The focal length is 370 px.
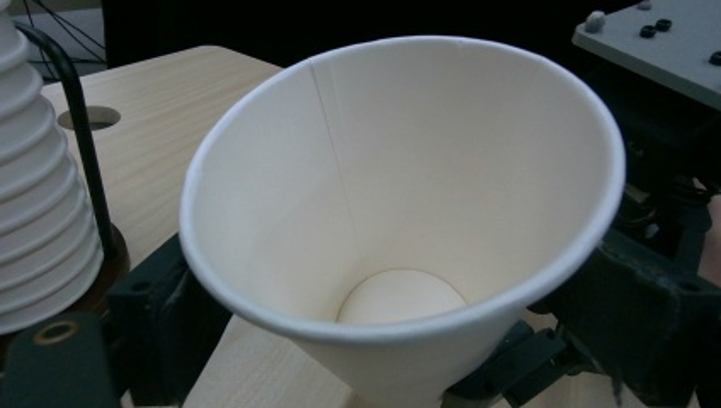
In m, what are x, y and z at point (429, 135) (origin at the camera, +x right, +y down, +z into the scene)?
(0.018, -0.018, 0.096)

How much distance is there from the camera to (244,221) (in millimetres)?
80

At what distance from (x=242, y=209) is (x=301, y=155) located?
0.069 ft

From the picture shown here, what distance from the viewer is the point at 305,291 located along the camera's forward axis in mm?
100

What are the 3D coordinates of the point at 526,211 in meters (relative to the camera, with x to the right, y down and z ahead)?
(0.037, 0.002, 0.083)

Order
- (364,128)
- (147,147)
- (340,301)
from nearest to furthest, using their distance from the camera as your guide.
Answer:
(364,128), (340,301), (147,147)

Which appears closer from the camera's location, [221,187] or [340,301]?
[221,187]

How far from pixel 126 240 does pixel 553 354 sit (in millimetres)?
244

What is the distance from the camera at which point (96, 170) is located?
17.8 cm

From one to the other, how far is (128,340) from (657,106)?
0.520 ft

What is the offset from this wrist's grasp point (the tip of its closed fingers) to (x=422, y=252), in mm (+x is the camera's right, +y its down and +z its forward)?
(10, 8, 5)

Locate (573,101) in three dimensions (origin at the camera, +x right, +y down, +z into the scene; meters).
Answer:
(0.040, -0.019, 0.068)

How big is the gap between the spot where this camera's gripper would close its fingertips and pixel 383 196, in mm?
13

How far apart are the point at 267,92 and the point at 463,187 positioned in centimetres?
5.4

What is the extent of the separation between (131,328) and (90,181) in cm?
15.3

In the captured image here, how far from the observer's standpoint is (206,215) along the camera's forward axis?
0.228 feet

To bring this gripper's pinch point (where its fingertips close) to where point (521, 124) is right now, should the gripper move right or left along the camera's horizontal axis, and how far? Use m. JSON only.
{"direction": "right", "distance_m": 0.026}

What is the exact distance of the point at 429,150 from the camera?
0.098m

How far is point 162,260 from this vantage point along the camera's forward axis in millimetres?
70

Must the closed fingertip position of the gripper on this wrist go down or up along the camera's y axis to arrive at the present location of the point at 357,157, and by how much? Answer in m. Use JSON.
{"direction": "up", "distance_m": 0.020}

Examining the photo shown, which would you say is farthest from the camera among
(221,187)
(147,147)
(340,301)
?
(147,147)

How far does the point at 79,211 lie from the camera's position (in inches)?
6.91

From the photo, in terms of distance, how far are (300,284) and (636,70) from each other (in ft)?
0.405

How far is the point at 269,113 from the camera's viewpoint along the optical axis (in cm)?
8.4

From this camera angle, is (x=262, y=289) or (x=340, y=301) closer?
(x=262, y=289)

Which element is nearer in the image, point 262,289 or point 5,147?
point 262,289

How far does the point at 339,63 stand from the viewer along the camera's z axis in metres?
0.088
